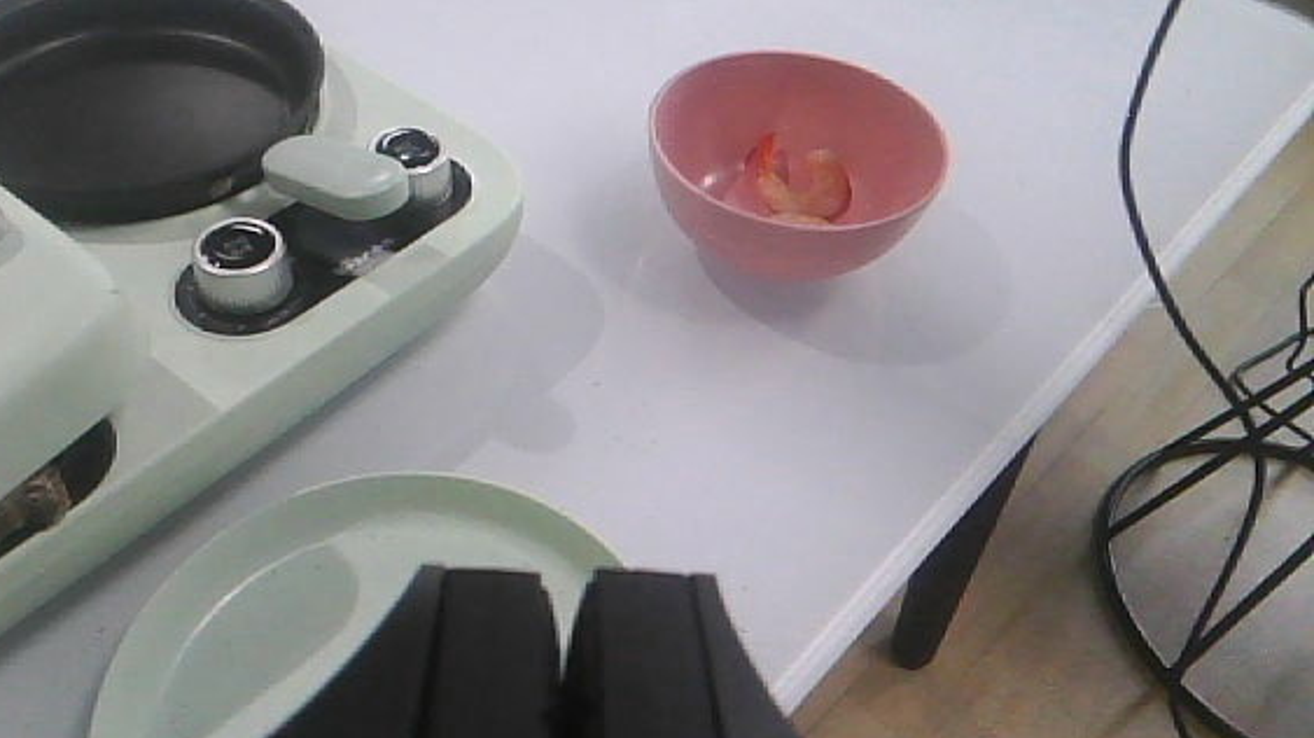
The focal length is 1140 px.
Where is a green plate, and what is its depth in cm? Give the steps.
Location: (218, 657)
Opposite edges: (92, 714), (561, 512)
Span in the image = √((561 − 92)² + (714 − 512)²) = 511 px
Actual span ≈ 16.5 cm
Depth = focal length × actual span / span in the image = 1140 × 16.5 / 511 = 36.8 cm
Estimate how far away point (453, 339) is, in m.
0.50
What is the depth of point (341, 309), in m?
0.42
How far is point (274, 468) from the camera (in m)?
0.45
